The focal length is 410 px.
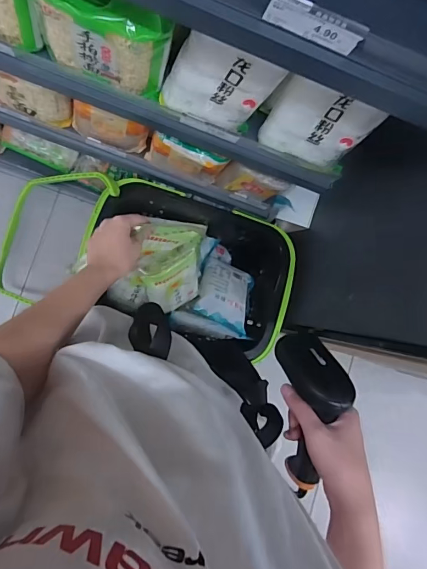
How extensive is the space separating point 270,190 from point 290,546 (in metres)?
0.704

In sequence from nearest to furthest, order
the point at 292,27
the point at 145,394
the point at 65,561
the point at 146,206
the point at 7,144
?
1. the point at 65,561
2. the point at 145,394
3. the point at 292,27
4. the point at 146,206
5. the point at 7,144

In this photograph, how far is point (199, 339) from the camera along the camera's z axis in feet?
3.590

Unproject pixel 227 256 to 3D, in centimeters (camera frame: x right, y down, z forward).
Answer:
(4.2, -9.2, 129.1)

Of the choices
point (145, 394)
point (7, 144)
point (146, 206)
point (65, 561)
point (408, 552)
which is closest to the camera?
point (65, 561)

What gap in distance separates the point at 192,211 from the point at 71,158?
40.5cm

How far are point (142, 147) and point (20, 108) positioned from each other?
0.933 feet

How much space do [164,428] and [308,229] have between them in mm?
1023

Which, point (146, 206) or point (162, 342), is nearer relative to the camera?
point (162, 342)

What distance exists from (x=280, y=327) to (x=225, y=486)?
819mm

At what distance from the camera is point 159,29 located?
0.503m

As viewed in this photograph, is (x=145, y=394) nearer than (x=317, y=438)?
Yes

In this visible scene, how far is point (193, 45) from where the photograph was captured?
56.9 centimetres

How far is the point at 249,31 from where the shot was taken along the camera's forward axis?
43.5 cm

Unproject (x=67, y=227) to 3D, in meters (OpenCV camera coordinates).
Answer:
(-0.512, -0.201, 1.384)

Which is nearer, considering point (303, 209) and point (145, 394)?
point (145, 394)

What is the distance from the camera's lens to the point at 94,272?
51.7cm

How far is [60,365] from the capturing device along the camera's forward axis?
1.270ft

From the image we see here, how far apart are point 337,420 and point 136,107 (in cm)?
58.1

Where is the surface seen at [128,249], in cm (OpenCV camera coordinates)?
(-12.1, -5.1, 57.2)

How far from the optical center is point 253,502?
32.2cm

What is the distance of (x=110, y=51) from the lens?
1.818 ft

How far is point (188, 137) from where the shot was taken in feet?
2.466
